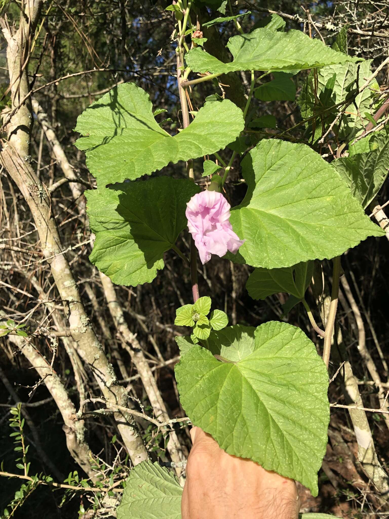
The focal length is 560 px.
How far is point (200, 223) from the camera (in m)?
0.427
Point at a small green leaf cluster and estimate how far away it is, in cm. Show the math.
Pixel: (200, 318)
Edges: (176, 315), (228, 322)
Size in pixels = √((228 - 176)² + (322 - 315)²) = 52 px
Actual size ≈ 4.4 cm
Depth = focal length × actual size / size in pixels = 560 × 4.4 / 52 = 47.4 cm
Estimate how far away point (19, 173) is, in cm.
73.5
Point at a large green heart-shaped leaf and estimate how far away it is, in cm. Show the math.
Pixel: (260, 397)
Edges: (193, 346), (322, 457)
Size in pixels = √((322 - 193)² + (457 - 346)²) = 170 px
Actual size ≈ 13.3 cm
Depth = focal length × actual size / size in pixels = 560 × 13.3 / 170 = 43.8 cm
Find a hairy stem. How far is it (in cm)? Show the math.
Pixel: (332, 311)
Edges: (326, 365), (338, 256)
Size in pixels = √((338 - 326)² + (365 - 256)²) = 110 px
Actual size ≈ 10.3 cm
Depth = focal length × actual size / size in pixels = 560 × 10.3 / 110 = 52.4 cm
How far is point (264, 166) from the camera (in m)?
0.479
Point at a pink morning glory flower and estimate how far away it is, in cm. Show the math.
Pixel: (211, 225)
Edges: (201, 191), (221, 256)
Size in pixels = √((221 - 201)² + (256 - 191)²) = 68 px
Actual size ≈ 5.2 cm
Depth = focal length × actual size / size in pixels = 560 × 5.2 / 68 = 42.8 cm
